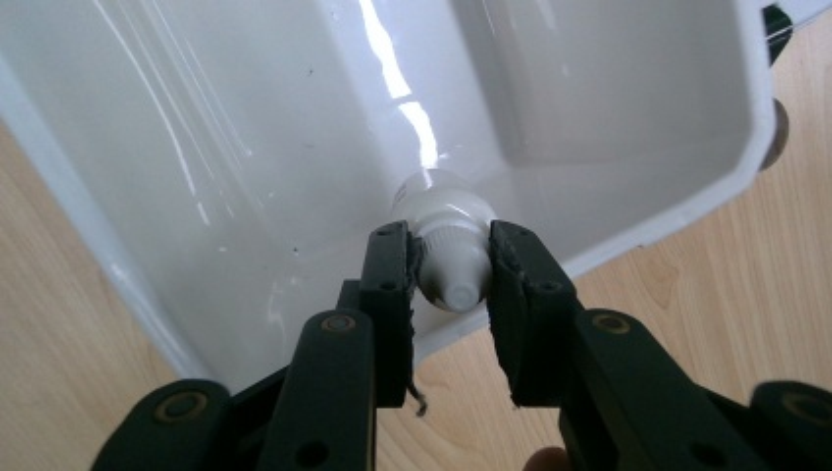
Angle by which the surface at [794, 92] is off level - 0°
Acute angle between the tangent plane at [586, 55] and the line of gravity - 4°
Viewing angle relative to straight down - 16°
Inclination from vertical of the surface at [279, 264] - 86°
